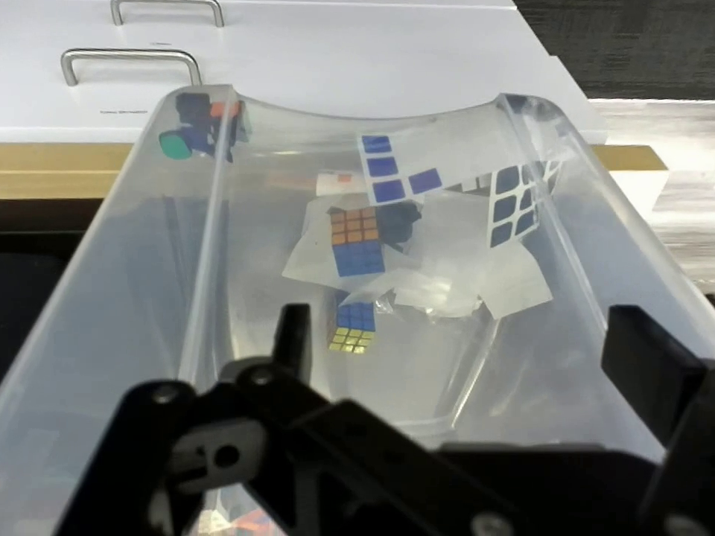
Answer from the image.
### is the point at [682, 246] closer than 80 cm to the camera
No.

### Find the distance between the white drawers at pixel [19, 85] and the camera.
About 46.2 cm.

### How far from the white drawers at pixel [19, 85] is the point at [351, 454]?
About 50.6 cm.

### Compute the depth of the point at [713, 253] in camera coordinates.
About 179.4 cm.

